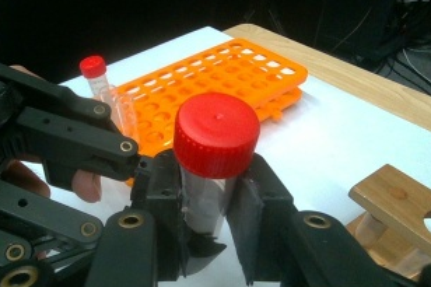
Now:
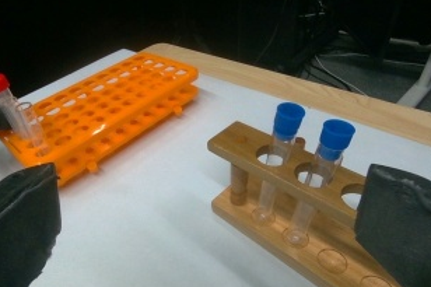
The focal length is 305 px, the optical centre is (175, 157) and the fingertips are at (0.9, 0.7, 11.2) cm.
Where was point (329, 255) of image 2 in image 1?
out of view
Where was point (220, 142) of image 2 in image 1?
[369, 191]
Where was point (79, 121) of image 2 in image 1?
[171, 115]
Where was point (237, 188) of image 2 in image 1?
[367, 239]
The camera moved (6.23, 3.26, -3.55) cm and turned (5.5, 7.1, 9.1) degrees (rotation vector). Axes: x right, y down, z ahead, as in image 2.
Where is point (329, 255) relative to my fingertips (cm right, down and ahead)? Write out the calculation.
Match in image 1: out of view, so can't triangulate
Estimated depth ≈ 22.2 cm
Right of the camera = (x - centre x) · depth / focal length = (329 - 175) · 22.2 / 305 = 11.2 cm
Down from the camera = (y - centre y) · depth / focal length = (255 - 157) · 22.2 / 305 = 7.1 cm
From the fingertips = (right, down, depth) - fingertips = (11.2, 7.1, 22.2) - (0.9, 0.7, 11.2) = (10.3, 6.4, 11.0) cm
Would closing now pinch that exact spot? no
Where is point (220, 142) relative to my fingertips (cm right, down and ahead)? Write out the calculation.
Match in image 1: (369, 191)
Lens distortion: small
Corrected for the turn = (369, 191) rotated by (-5.5, -7.1, -9.1) degrees = (326, 191)
Shift in x = 326 - 220 = 106 px
Pixels from centre = 326 - 175 = 151 px
Depth = (focal length · move right - pixels from centre · move ahead) / shift = (305 · 6.23 - 151 · (-3.55)) / 106 = (1900.15 - (-536.05)) / 106 = 2436.2 / 106 = 23.0 cm
Right of the camera = (x - centre x) · depth / focal length = (220 - 175) · 23.0 / 305 = 3.4 cm
Down from the camera = (y - centre y) · depth / focal length = (142 - 157) · 23.0 / 305 = -1.1 cm
From the fingertips = (right, down, depth) - fingertips = (3.4, -1.1, 23.0) - (0.9, 0.7, 11.2) = (2.5, -1.8, 11.8) cm
Would closing now pinch that exact spot? no
